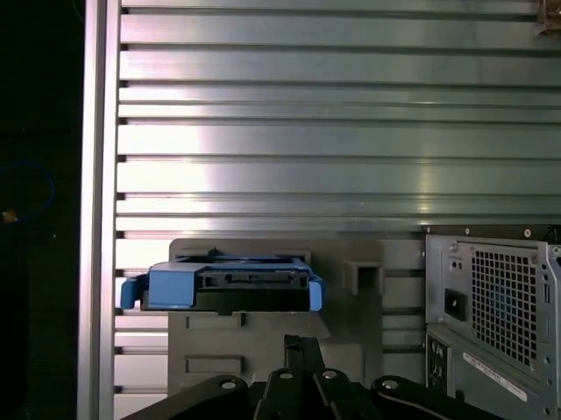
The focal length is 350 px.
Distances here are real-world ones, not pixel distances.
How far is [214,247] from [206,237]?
0.02 metres

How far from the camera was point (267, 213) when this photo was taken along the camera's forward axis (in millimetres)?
362

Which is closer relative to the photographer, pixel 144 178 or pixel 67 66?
pixel 144 178

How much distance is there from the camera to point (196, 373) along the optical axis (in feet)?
1.11

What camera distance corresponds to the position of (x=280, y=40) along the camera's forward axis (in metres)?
0.37

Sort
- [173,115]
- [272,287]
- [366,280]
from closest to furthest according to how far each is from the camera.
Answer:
[272,287] → [366,280] → [173,115]

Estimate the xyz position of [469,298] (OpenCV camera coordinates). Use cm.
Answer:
(16.4, 7.4, 29.9)

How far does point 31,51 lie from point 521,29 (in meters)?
1.39

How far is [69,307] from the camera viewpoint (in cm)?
111.5

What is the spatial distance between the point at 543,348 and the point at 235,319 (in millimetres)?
243

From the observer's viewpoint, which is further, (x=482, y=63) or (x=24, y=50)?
(x=24, y=50)

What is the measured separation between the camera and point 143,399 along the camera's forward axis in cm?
35.1

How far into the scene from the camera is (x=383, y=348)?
359 millimetres

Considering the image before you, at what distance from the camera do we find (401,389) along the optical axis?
104mm

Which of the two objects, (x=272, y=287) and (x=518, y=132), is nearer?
(x=272, y=287)

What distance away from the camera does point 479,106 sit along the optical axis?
372 mm

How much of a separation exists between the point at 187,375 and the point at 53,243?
1025 mm

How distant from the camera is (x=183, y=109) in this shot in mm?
363

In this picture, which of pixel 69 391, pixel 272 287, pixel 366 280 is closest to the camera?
pixel 272 287

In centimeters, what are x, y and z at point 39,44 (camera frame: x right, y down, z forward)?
(-81.1, -57.3, 115.3)

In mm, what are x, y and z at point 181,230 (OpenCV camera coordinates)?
(-103, 17, 359)

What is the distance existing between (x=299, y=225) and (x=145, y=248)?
161 millimetres

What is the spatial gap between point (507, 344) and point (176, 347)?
0.29m
